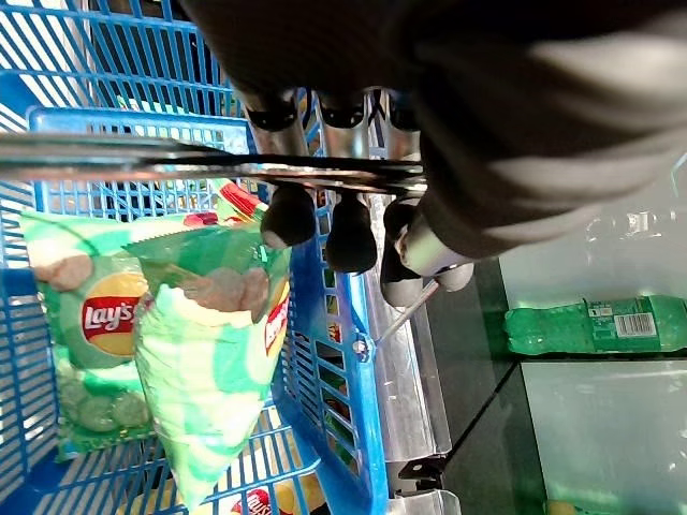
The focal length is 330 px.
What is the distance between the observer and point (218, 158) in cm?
9.0

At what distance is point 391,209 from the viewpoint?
0.415 feet

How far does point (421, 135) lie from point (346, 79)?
0.019 m

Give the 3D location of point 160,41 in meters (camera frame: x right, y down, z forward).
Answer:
(-0.151, -0.188, 0.268)

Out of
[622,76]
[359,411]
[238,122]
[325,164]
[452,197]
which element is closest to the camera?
[622,76]

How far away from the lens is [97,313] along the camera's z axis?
27.0cm

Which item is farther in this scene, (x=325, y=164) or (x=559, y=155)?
(x=325, y=164)

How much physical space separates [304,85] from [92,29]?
28.6 cm

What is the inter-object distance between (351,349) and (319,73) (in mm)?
171

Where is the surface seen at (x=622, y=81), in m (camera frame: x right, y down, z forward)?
(0.034, -0.024, 0.041)

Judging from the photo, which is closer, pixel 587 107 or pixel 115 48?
pixel 587 107

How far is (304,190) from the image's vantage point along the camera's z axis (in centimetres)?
12.1

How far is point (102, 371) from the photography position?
0.277 meters

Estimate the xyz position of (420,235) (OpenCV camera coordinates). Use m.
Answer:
(0.019, -0.011, 0.092)

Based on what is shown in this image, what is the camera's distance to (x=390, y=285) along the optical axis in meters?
0.126

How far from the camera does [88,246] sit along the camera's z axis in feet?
0.882

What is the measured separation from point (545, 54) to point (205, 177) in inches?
3.25

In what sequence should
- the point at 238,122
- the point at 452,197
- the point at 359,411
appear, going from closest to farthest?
the point at 452,197
the point at 359,411
the point at 238,122

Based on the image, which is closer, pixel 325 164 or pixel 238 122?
pixel 325 164

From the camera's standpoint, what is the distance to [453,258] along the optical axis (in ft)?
0.299

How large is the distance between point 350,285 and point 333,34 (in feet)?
0.511

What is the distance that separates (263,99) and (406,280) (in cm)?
7.2

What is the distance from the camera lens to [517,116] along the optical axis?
0.049 meters
